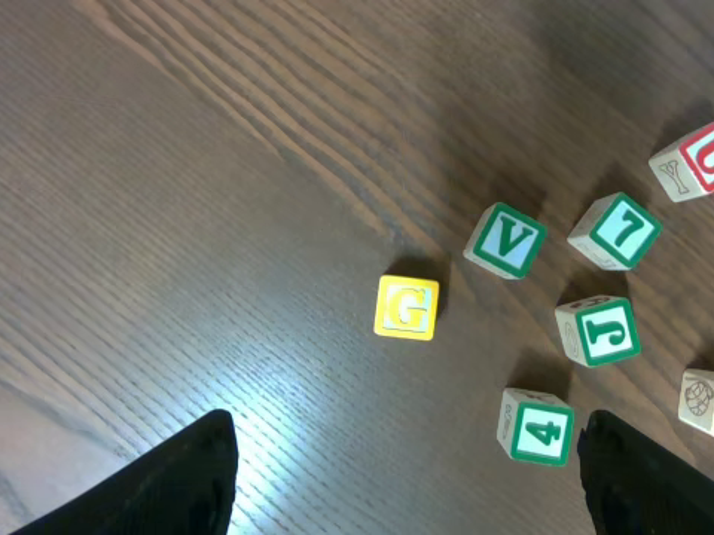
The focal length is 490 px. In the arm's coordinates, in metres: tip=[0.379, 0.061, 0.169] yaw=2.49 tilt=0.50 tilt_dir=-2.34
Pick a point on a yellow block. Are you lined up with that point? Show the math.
Yellow block: at (406, 306)
Spot straight below the gripper: (382, 339)
Gap right in the picture ≈ 0.011 m
Gap up in the picture ≈ 0.020 m
Picture right, in the arm's axes = (cos(yaw), sin(yaw)) = (cos(2.49), sin(2.49)) = (-0.795, 0.606)
Picture up, in the arm's axes = (-sin(yaw), cos(yaw)) = (-0.606, -0.795)
Move = gap right × picture right + gap up × picture up = 0.011 × (-0.795, 0.606) + 0.020 × (-0.606, -0.795) = (-0.021, -0.009) m
Target = tip + move = (0.379, 0.061) + (-0.021, -0.009) = (0.358, 0.052) m
Distance to move = √((-0.021)² + (-0.009)²) = 0.023 m
Lined up (within 0.02 m)? 0.023 ≥ 0.02, so no
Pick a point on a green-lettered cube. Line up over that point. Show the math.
Green-lettered cube: at (595, 318)
Spot straight below the gripper: (382, 339)
Gap right in the picture ≈ 0.109 m
Gap up in the picture ≈ 0.014 m
Picture right, in the arm's axes = (cos(yaw), sin(yaw)) = (cos(2.49), sin(2.49)) = (-0.795, 0.606)
Picture up, in the arm's axes = (-sin(yaw), cos(yaw)) = (-0.606, -0.795)
Move = gap right × picture right + gap up × picture up = 0.109 × (-0.795, 0.606) + 0.014 × (-0.606, -0.795) = (-0.095, 0.055) m
Target = tip + move = (0.379, 0.061) + (-0.095, 0.055) = (0.284, 0.116) m
Distance to move = √((-0.095)² + 0.055²) = 0.110 m
Lined up before moving (within 0.02 m)? 0.110 ≥ 0.02, so no
